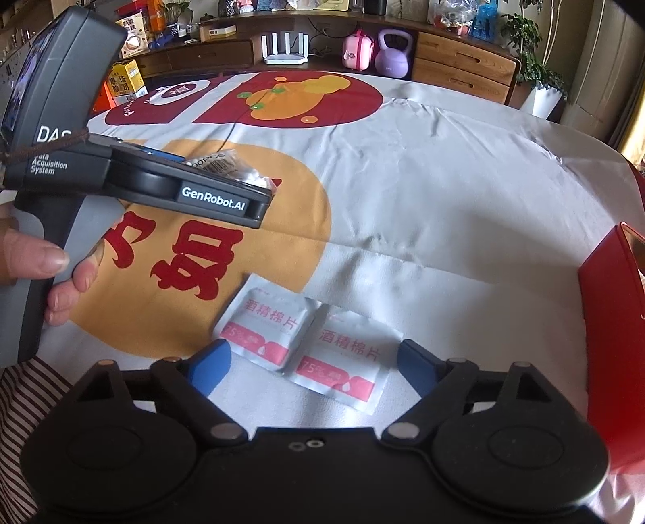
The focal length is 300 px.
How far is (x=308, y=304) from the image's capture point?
0.176 meters

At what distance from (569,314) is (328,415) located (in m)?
0.199

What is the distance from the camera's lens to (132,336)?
0.162 m

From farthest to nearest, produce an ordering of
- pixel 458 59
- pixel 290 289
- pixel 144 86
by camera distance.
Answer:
pixel 144 86 > pixel 458 59 > pixel 290 289

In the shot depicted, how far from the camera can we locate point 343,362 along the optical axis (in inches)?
6.17

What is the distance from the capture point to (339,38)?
4.481ft

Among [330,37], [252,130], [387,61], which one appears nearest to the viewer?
[252,130]

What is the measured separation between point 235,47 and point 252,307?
1745mm

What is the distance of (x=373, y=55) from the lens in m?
1.229

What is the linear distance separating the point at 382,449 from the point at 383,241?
0.170 metres

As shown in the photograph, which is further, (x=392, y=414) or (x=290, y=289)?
(x=290, y=289)

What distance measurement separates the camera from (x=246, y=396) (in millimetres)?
146

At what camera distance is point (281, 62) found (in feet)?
4.537

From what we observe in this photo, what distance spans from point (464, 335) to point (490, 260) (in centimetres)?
7.2

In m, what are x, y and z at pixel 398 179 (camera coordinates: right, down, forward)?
(0.073, -0.085, 0.250)

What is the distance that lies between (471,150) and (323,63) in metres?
1.514

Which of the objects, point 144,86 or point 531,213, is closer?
point 531,213

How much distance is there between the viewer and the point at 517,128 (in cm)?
34.5

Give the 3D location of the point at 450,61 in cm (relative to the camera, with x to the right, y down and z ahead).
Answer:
(64.7, -102.9, 107.5)

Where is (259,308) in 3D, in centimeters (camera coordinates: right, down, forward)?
(-3.3, 2.0, 17.4)

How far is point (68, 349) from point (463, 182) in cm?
35.8

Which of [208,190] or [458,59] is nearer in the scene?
[208,190]

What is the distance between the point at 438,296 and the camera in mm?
180
